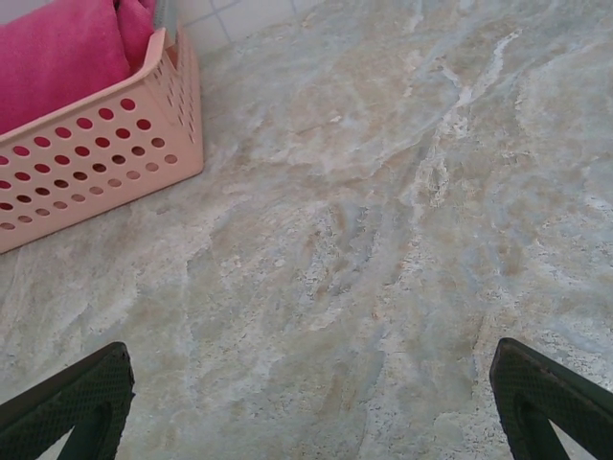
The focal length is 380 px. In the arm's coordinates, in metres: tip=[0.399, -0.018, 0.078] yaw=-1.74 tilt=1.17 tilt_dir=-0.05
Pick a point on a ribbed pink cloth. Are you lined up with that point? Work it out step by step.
Ribbed pink cloth: pixel (71, 48)
Where the gripper would land if lowered vertically: (360, 425)
Gap right in the picture ≈ -0.144 m
Gap up in the picture ≈ 0.199 m
Picture right, in the arm's axes = (cos(yaw), sin(yaw)) = (cos(-1.74), sin(-1.74)) = (-0.168, -0.986)
Picture up, in the arm's axes = (-sin(yaw), cos(yaw)) = (0.986, -0.168)
Move = gap right × picture right + gap up × picture up = -0.144 × (-0.168, -0.986) + 0.199 × (0.986, -0.168) = (0.220, 0.109) m
Target = tip + move = (0.399, -0.018) + (0.220, 0.109) = (0.619, 0.091) m
Distance to move = √(0.220² + 0.109²) = 0.246 m
Lined up (within 0.02 m)? 0.246 ≥ 0.02, so no
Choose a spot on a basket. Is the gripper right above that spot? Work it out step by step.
Basket: pixel (124, 143)
Where the gripper would land if lowered vertically: (360, 425)
Gap right in the picture ≈ -0.132 m
Gap up in the picture ≈ 0.166 m
Picture right, in the arm's axes = (cos(yaw), sin(yaw)) = (cos(-1.74), sin(-1.74)) = (-0.168, -0.986)
Picture up, in the arm's axes = (-sin(yaw), cos(yaw)) = (0.986, -0.168)
Move = gap right × picture right + gap up × picture up = -0.132 × (-0.168, -0.986) + 0.166 × (0.986, -0.168) = (0.186, 0.102) m
Target = tip + move = (0.399, -0.018) + (0.186, 0.102) = (0.585, 0.084) m
Distance to move = √(0.186² + 0.102²) = 0.212 m
Lined up (within 0.02 m)? 0.212 ≥ 0.02, so no
